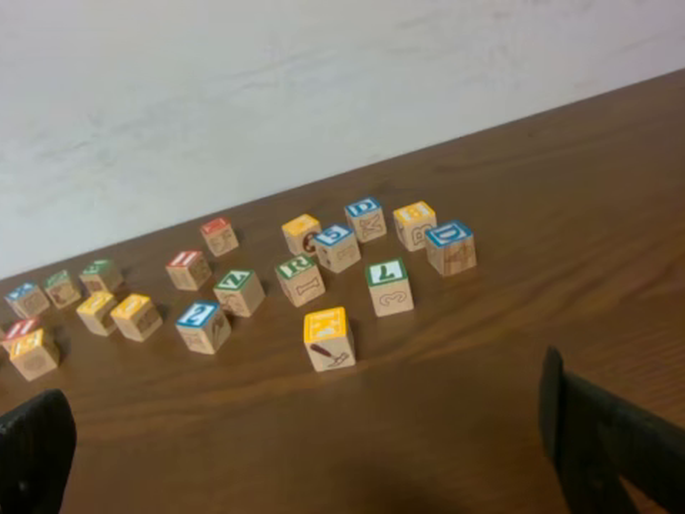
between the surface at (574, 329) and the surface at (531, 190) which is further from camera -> the surface at (531, 190)
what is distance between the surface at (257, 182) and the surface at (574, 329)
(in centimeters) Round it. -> 42 cm
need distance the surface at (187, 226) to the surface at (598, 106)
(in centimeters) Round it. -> 54 cm
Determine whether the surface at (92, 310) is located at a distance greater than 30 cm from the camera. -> yes
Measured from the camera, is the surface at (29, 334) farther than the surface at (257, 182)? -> no
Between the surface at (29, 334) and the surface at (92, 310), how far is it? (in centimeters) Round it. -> 6 cm
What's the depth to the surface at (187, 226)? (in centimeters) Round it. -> 61 cm
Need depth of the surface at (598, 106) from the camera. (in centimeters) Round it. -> 60 cm
